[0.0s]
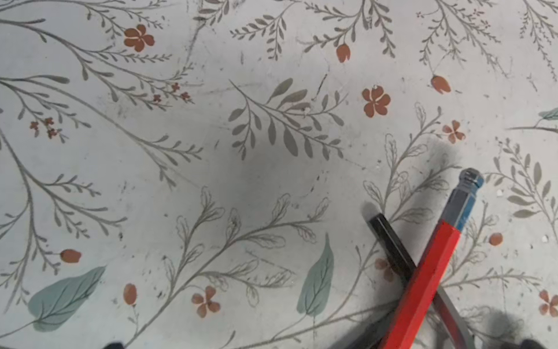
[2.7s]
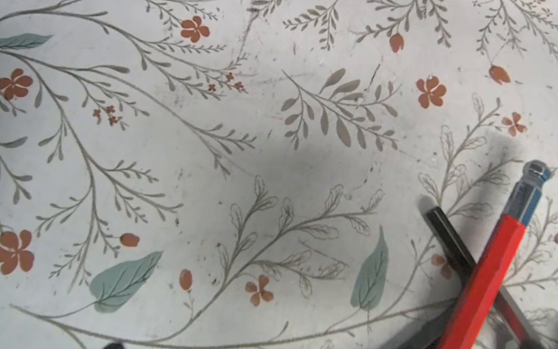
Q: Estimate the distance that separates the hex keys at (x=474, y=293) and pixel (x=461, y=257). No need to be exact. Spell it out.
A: Two centimetres
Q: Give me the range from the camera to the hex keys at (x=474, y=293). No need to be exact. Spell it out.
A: Sixteen centimetres
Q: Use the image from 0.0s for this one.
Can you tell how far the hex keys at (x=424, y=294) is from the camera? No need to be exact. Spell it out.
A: Seventeen centimetres
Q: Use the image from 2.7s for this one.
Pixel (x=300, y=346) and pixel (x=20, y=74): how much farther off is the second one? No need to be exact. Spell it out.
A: Three centimetres
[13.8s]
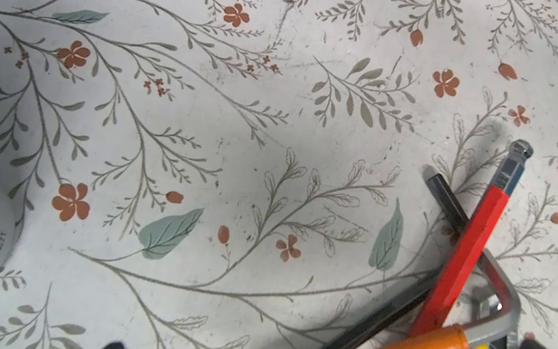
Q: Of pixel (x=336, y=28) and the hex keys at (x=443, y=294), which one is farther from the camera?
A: Pixel (x=336, y=28)
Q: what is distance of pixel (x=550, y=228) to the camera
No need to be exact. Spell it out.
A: Twenty centimetres
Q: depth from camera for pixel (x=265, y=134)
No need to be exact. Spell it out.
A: Twenty-one centimetres
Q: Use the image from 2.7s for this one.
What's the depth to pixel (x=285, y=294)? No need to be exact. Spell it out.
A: Eighteen centimetres
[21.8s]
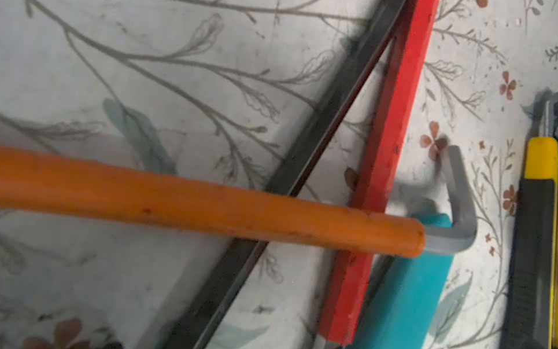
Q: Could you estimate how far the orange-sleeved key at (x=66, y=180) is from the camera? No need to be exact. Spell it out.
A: Eight centimetres
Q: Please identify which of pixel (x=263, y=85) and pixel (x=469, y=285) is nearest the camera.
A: Pixel (x=263, y=85)
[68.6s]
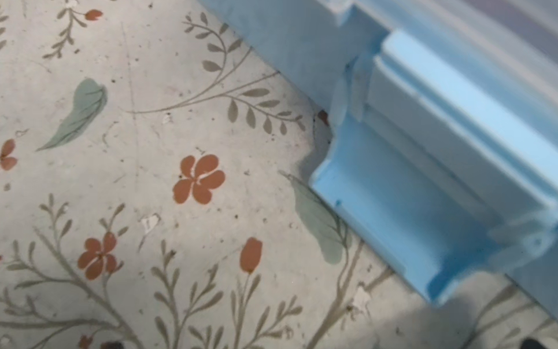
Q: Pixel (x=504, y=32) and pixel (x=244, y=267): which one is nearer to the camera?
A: Pixel (x=504, y=32)
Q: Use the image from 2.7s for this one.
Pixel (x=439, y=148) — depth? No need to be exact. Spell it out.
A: Nineteen centimetres
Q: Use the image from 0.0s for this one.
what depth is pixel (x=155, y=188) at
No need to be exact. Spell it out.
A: Nineteen centimetres
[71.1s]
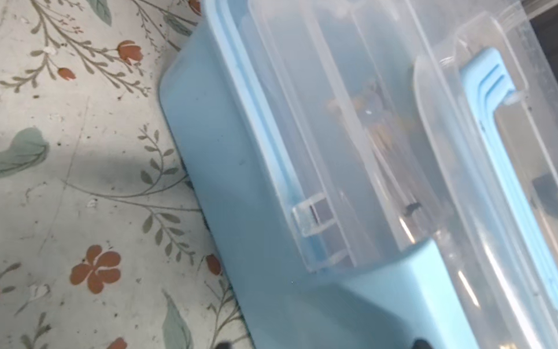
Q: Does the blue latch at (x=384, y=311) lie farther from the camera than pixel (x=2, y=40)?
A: No
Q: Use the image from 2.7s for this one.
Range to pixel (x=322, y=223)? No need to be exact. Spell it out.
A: Nineteen centimetres
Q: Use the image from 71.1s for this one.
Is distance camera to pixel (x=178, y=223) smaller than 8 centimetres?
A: No
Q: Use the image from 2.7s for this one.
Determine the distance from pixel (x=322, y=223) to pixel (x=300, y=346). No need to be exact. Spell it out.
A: Five centimetres
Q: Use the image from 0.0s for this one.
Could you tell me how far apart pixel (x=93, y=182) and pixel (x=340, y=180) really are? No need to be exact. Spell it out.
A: Twelve centimetres
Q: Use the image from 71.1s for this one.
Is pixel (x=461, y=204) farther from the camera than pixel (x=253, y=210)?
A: No
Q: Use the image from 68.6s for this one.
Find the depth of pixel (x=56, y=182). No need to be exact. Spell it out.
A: Fourteen centimetres
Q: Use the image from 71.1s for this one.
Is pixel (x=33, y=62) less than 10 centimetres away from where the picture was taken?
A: No
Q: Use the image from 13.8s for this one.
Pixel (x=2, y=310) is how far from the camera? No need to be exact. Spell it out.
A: Twenty centimetres
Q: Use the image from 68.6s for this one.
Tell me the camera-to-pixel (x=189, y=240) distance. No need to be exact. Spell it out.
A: Thirteen centimetres
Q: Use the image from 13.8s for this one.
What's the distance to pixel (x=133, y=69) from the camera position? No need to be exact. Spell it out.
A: Twenty-two centimetres
